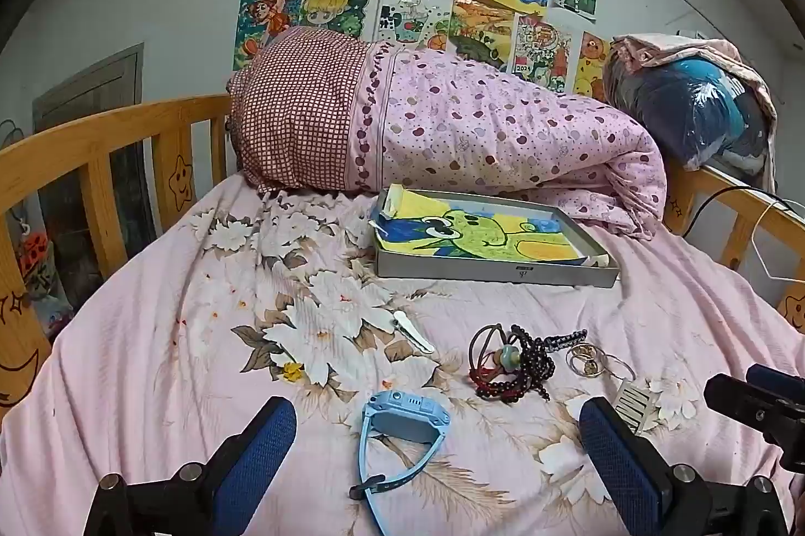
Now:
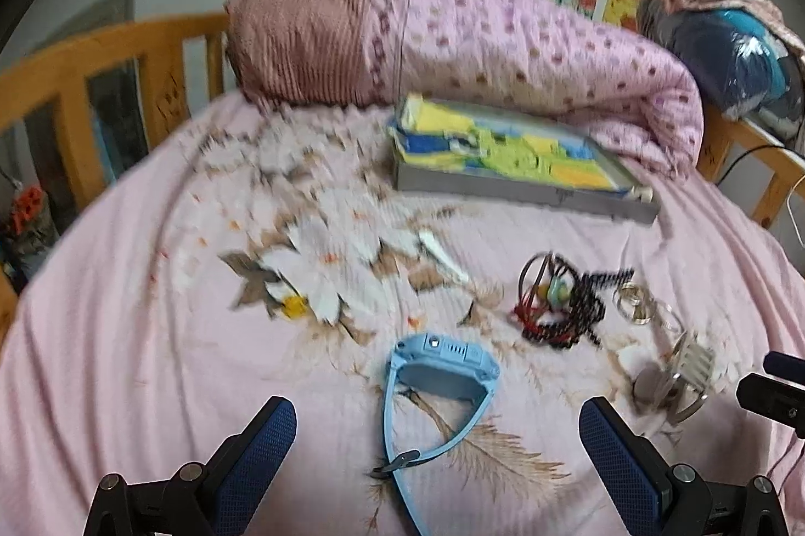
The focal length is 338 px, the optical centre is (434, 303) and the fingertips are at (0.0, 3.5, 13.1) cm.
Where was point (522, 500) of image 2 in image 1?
[471, 519]
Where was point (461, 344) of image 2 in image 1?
[418, 398]
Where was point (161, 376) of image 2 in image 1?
[184, 420]
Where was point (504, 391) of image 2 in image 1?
[459, 436]
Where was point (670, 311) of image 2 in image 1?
[623, 363]
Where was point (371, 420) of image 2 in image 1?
[351, 457]
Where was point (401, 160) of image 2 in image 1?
[381, 248]
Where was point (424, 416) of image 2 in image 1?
[393, 455]
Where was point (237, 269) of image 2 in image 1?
[246, 339]
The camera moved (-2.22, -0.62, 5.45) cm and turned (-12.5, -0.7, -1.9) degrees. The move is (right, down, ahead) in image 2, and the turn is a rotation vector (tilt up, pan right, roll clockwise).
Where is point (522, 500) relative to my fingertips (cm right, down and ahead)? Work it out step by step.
Same point in image 1: (471, 519)
Lens distortion: too large to triangulate
Depth ~ 14.3 cm
Right of the camera ~ 4.3 cm
Down from the camera ~ 9.8 cm
Offset = (right, down, depth) - fingertips = (4.3, 9.8, 14.3) - (0.0, 3.5, 13.1) = (4.3, 6.3, 1.2) cm
Would closing now pinch that exact spot? no
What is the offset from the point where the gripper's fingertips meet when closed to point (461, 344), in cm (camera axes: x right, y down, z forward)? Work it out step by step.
Same point in image 1: (418, 398)
Lens distortion: small
With the camera's turn undone = (418, 398) rotated by (12.5, 0.7, 1.9) degrees = (421, 321)
Disparity in x = 421 - 461 = -40 px
Pixels from centre = 421 - 434 = -13 px
Depth = (focal length * move right - pixels from centre * move ahead) / disparity = (338 * (-2.22) - (-13) * 5.45) / (-40) = (-750.36 - (-70.85)) / (-40) = -679.51 / (-40) = 17.0 cm
Right of the camera = (x - centre x) * depth / focal length = (461 - 434) * 17.0 / 338 = 1.4 cm
Down from the camera = (y - centre y) * depth / focal length = (344 - 303) * 17.0 / 338 = 2.1 cm
Offset = (right, down, depth) - fingertips = (1.4, 2.1, 17.0) - (0.0, 3.5, 13.1) = (1.4, -1.4, 3.9) cm
Would closing now pinch that exact spot? no
